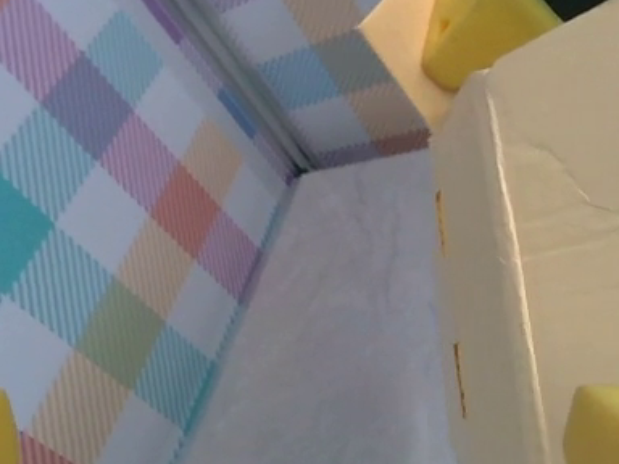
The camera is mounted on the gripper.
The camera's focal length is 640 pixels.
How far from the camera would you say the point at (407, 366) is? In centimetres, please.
61.7 centimetres.
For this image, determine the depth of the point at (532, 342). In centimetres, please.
13.4 centimetres.
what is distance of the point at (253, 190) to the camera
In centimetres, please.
89.3 centimetres.
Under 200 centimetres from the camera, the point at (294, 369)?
Yes.
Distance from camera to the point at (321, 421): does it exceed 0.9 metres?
No.
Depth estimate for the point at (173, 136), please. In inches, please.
30.6 inches.
